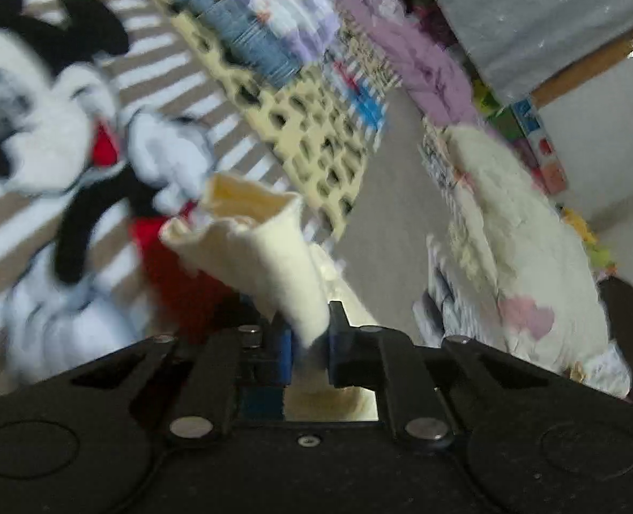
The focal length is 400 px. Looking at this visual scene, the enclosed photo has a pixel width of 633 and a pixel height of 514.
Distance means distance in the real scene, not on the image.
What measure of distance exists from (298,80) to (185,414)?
483 millimetres

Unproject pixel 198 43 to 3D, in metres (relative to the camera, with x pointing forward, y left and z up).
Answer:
(0.327, 0.113, 0.200)

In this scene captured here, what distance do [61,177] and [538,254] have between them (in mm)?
1034

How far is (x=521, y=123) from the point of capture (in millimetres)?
1557

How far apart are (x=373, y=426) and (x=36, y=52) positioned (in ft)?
0.846

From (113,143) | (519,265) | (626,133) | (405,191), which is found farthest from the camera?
(626,133)

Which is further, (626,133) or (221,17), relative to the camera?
(626,133)

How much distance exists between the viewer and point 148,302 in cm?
19.5

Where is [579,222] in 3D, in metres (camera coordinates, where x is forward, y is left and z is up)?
(1.571, -1.229, 0.132)

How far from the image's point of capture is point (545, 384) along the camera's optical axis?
0.073 metres

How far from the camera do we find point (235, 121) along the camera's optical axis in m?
0.325

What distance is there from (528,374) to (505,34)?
1707 mm

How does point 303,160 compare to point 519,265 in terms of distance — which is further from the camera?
point 519,265

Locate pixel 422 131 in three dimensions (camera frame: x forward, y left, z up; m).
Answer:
(1.068, -0.302, 0.352)

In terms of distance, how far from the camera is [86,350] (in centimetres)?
15.6

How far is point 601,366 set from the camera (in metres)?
0.961

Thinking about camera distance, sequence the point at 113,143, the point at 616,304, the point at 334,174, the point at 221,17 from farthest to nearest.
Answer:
1. the point at 616,304
2. the point at 334,174
3. the point at 221,17
4. the point at 113,143

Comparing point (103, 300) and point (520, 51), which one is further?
point (520, 51)

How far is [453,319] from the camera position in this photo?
593 mm

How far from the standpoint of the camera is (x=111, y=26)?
23.6 cm

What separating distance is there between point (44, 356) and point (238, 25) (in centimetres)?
34.6

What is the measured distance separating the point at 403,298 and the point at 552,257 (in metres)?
0.719

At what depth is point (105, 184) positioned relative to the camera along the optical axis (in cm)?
19.5
